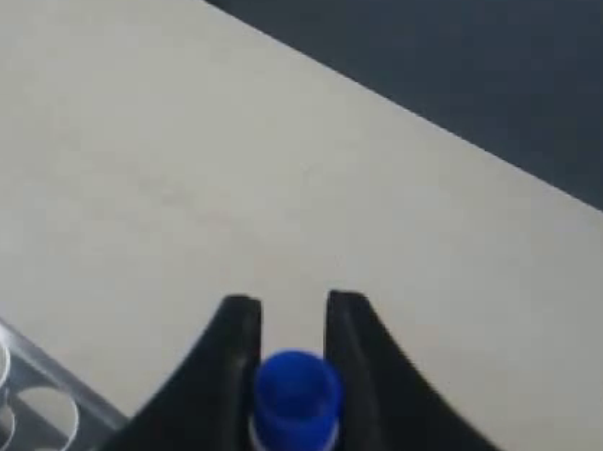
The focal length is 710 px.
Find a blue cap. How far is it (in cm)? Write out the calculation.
Position in the image: (297, 388)
Opposite edges: (254, 405), (339, 405)
Span in the image = 339 - 254 = 85 px
Physical span ≈ 1.1 cm
Distance from the camera = focal length · physical span / span in the image = 710 · 1.1 / 85 = 9.2 cm
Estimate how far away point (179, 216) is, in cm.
38.0
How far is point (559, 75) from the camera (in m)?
0.746
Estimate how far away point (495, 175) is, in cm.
45.6
